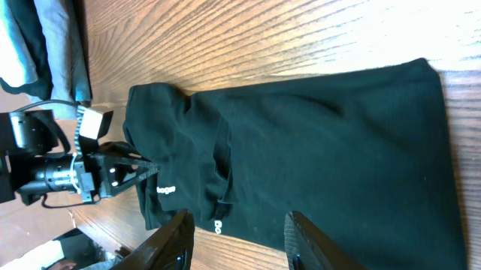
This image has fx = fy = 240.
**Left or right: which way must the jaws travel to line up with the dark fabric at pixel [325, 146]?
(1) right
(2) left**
1

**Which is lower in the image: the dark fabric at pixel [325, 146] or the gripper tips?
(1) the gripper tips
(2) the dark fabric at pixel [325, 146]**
1

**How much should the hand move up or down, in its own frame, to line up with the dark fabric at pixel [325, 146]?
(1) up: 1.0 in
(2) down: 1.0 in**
2

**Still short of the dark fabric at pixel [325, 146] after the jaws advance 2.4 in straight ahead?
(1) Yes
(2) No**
1

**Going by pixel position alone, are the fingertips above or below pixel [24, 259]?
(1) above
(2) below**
1

